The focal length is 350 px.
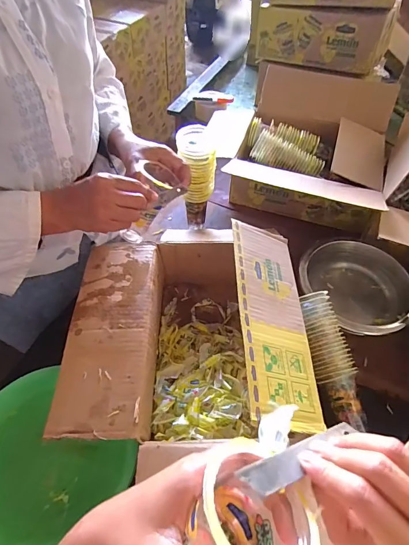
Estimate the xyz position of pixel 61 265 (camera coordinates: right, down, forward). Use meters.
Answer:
(-0.250, -0.012, 0.622)

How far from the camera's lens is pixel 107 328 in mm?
532

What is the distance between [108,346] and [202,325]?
203mm

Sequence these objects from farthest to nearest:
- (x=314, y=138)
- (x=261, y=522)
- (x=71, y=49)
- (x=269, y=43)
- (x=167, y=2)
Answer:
1. (x=167, y=2)
2. (x=269, y=43)
3. (x=314, y=138)
4. (x=71, y=49)
5. (x=261, y=522)

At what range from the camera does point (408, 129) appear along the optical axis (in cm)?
81.3

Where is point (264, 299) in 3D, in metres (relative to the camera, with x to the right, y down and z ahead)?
(0.089, 0.041, 0.528)

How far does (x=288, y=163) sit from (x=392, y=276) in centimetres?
34.4

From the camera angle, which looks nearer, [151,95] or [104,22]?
[104,22]

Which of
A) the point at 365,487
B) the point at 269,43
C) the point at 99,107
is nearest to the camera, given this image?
the point at 365,487

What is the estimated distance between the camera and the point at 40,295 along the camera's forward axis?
0.639 metres

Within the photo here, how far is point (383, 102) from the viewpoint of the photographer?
87.3cm

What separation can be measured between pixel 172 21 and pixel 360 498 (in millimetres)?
2146

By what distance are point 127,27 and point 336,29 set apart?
920 millimetres

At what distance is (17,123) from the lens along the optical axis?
0.417 meters

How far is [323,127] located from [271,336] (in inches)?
27.30

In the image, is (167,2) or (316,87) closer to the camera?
(316,87)

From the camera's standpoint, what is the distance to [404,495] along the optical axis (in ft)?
0.612

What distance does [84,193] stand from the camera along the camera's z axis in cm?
45.8

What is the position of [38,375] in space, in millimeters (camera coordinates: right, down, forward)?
(-259, 160, 554)

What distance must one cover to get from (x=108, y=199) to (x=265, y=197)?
509mm

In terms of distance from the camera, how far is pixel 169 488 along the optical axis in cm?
22.0

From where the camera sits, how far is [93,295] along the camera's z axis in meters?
0.575

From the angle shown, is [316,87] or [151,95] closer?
[316,87]
